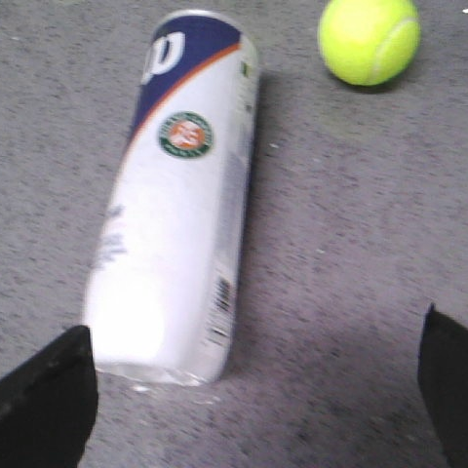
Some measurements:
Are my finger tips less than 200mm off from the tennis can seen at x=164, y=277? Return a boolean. true
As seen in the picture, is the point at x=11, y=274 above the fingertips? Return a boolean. true
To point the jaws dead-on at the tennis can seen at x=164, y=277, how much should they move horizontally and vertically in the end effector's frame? left 43mm / down 31mm
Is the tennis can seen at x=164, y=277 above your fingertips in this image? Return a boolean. true
